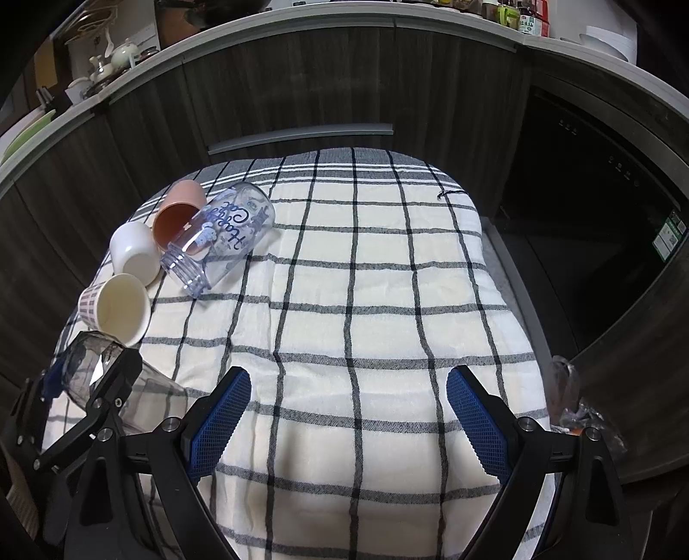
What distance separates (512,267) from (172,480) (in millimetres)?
964

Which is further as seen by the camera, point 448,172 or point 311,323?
point 448,172

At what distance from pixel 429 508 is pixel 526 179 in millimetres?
854

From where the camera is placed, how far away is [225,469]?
0.147m

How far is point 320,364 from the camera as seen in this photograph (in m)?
0.199

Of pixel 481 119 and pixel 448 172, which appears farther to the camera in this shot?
pixel 448 172

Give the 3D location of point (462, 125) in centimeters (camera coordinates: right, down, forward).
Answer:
(34.8, -51.9, 62.8)

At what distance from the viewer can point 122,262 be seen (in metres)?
0.213

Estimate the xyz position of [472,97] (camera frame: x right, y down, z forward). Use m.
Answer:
(0.361, -0.576, 0.545)

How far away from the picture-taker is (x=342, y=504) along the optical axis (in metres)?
0.135

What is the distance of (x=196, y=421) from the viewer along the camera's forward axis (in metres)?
0.069

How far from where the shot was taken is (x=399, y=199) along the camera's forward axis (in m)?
0.323

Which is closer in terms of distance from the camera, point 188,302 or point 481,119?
point 188,302

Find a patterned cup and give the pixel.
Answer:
(116,312)

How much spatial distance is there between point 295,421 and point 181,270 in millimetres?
163

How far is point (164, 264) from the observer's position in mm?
203

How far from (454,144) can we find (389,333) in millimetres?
756

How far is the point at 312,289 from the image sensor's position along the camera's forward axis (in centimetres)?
24.4
